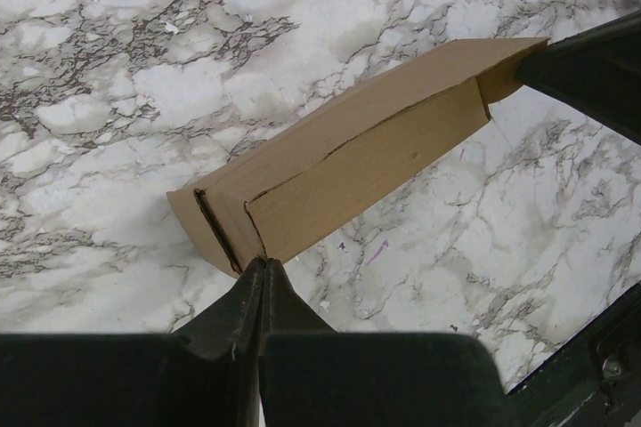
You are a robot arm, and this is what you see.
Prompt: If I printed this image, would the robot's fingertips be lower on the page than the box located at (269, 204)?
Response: Yes.

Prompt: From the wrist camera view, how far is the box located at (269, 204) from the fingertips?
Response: Straight-line range from the fingertips to the box: 1.2 inches.

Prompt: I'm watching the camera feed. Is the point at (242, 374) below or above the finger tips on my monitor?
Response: In the picture, the point at (242, 374) is below the finger tips.

